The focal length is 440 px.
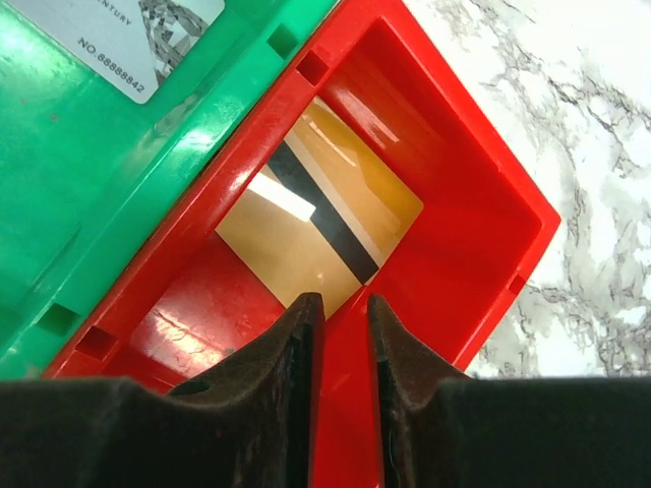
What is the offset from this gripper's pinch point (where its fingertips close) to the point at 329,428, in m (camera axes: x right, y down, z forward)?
(-0.005, 0.060, 0.041)

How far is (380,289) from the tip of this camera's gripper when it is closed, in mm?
76

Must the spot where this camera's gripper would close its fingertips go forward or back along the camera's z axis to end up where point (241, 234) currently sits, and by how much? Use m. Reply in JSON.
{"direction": "forward", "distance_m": 0.049}

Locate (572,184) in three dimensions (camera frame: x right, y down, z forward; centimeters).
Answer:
(16.5, -4.0, 28.1)

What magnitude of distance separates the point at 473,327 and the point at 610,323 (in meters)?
0.23

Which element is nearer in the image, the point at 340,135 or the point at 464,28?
the point at 340,135

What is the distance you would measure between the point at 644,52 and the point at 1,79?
36.2cm

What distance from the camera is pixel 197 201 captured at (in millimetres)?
115

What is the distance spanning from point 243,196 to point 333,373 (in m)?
0.09

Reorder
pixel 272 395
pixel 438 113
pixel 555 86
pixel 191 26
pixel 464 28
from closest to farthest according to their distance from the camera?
1. pixel 272 395
2. pixel 438 113
3. pixel 191 26
4. pixel 464 28
5. pixel 555 86

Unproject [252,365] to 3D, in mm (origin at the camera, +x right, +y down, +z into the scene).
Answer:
(-14, 24, 86)

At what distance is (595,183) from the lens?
0.952ft

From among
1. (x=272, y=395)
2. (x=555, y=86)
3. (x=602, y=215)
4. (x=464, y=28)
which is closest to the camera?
(x=272, y=395)

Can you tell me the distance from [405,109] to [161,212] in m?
0.10

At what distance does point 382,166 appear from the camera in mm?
219

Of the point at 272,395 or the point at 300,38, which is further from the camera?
the point at 300,38

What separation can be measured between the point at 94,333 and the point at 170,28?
12.0 centimetres

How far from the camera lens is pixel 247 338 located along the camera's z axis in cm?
20.8

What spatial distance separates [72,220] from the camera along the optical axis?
0.17 m

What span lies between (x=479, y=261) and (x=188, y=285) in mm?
124

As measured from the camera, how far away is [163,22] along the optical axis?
17.1 centimetres

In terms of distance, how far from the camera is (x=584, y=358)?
0.32 metres

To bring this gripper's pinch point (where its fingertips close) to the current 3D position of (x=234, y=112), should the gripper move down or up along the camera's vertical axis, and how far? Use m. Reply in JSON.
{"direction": "up", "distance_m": 0.054}

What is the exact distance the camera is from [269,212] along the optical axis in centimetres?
20.1

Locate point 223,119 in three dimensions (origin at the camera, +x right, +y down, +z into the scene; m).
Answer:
(-0.026, -0.032, 0.115)

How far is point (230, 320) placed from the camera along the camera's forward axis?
20.3cm

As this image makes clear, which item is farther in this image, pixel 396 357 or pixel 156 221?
pixel 156 221
